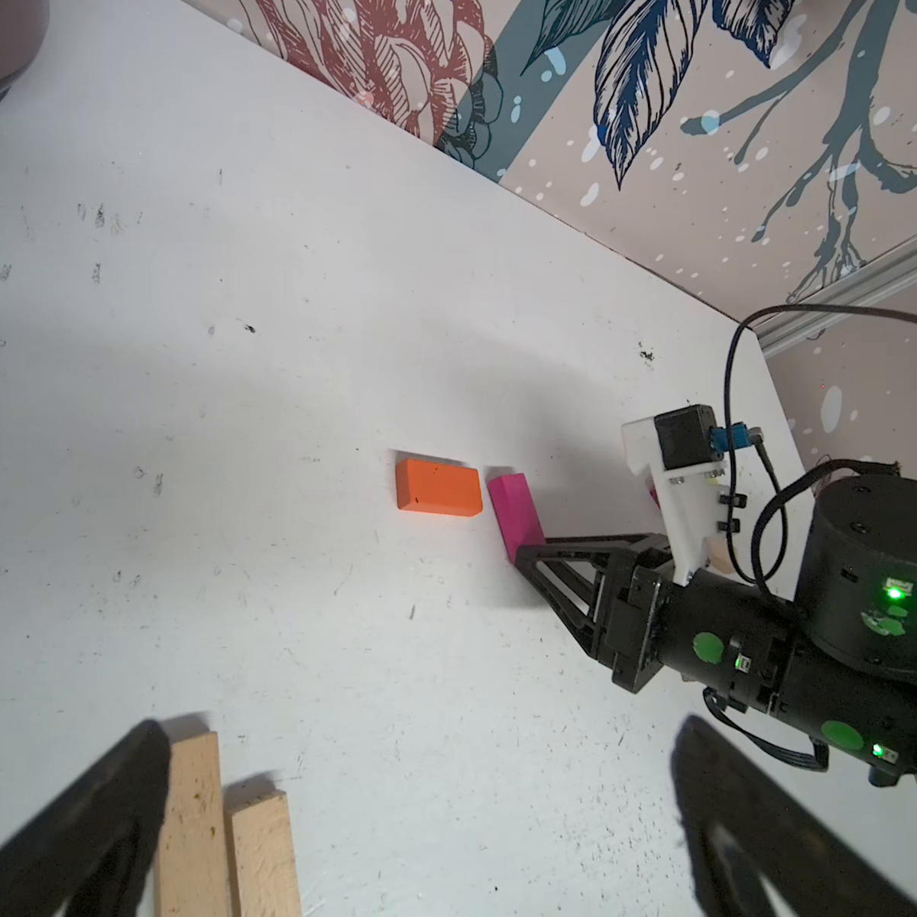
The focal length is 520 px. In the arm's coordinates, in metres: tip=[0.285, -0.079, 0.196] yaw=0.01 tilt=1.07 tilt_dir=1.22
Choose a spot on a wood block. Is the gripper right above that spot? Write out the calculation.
Wood block: at (260, 823)
Going straight down, the gripper lands at: (201, 743)
Offset right in the image ~ 0.030 m
Offset up in the image ~ -0.028 m
Image right, in the arm's axes = (cos(yaw), sin(yaw)) = (cos(0.01), sin(0.01)) = (1.000, 0.010)
Image up, in the arm's axes = (-sin(yaw), cos(yaw)) = (-0.010, 1.000)
Move = offset right * image right + offset up * image up = 0.030 * (1.000, 0.010) + (-0.028) * (-0.010, 1.000) = (0.030, -0.028) m
Target = tip + move = (0.285, -0.079) + (0.030, -0.028) = (0.315, -0.107) m
Length of the move = sqrt(0.030**2 + (-0.028)**2) = 0.041 m
Lined up (within 0.02 m)? 0.041 >= 0.02, so no
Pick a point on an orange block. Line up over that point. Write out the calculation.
Orange block: at (433, 488)
Going straight down, the gripper lands at: (201, 743)
Offset right in the image ~ 0.117 m
Offset up in the image ~ 0.137 m
Image right, in the arm's axes = (cos(yaw), sin(yaw)) = (cos(0.01), sin(0.01)) = (1.000, 0.010)
Image up, in the arm's axes = (-sin(yaw), cos(yaw)) = (-0.010, 1.000)
Move = offset right * image right + offset up * image up = 0.117 * (1.000, 0.010) + 0.137 * (-0.010, 1.000) = (0.116, 0.138) m
Target = tip + move = (0.285, -0.079) + (0.116, 0.138) = (0.401, 0.059) m
Length of the move = sqrt(0.116**2 + 0.138**2) = 0.180 m
Lined up before the move (within 0.02 m)? 0.180 >= 0.02, so no
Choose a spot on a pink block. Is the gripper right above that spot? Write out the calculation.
Pink block: at (510, 491)
Going straight down, the gripper lands at: (201, 743)
Offset right in the image ~ 0.189 m
Offset up in the image ~ 0.153 m
Image right, in the arm's axes = (cos(yaw), sin(yaw)) = (cos(0.01), sin(0.01)) = (1.000, 0.010)
Image up, in the arm's axes = (-sin(yaw), cos(yaw)) = (-0.010, 1.000)
Move = offset right * image right + offset up * image up = 0.189 * (1.000, 0.010) + 0.153 * (-0.010, 1.000) = (0.187, 0.155) m
Target = tip + move = (0.285, -0.079) + (0.187, 0.155) = (0.472, 0.076) m
Length of the move = sqrt(0.187**2 + 0.155**2) = 0.243 m
Lined up (within 0.02 m)? 0.243 >= 0.02, so no
